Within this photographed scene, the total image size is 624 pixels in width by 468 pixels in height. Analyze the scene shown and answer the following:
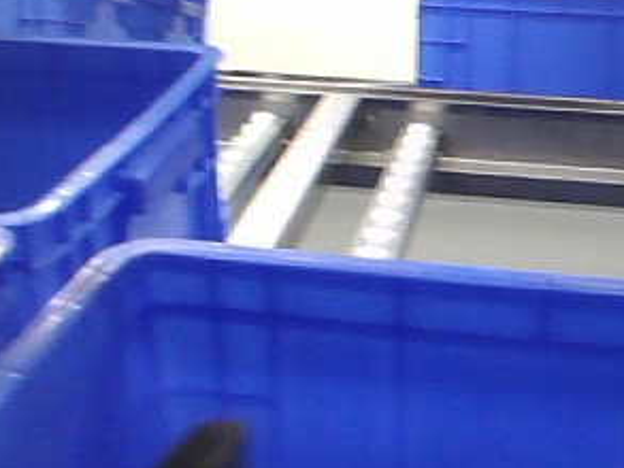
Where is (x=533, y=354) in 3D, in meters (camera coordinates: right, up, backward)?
(0.104, -0.057, -0.487)

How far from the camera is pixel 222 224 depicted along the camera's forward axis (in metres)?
0.835

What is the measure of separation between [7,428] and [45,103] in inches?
18.93

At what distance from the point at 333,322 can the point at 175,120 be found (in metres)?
0.268

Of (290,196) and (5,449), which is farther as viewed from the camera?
(290,196)

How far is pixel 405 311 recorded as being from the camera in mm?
495

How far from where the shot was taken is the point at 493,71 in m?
1.427

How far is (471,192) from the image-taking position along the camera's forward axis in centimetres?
111.9

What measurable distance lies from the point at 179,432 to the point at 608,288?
0.769 feet

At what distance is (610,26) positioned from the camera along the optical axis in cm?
137.3

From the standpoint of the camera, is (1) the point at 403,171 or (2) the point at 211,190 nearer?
(2) the point at 211,190

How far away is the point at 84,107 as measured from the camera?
33.48 inches

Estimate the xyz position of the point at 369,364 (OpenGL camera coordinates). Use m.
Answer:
(0.028, -0.064, -0.512)

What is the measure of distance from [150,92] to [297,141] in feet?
0.790

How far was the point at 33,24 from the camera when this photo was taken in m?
1.612

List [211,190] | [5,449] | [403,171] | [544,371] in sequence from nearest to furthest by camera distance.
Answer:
[5,449] → [544,371] → [211,190] → [403,171]

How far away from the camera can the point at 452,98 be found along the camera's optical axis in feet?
3.670

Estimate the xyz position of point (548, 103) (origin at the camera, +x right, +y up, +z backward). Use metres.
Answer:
(0.253, 0.141, -1.098)

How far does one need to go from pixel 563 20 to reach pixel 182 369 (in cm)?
100.3

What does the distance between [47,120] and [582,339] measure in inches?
20.85

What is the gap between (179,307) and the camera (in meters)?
0.527

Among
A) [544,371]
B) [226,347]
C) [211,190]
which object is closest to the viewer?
[544,371]
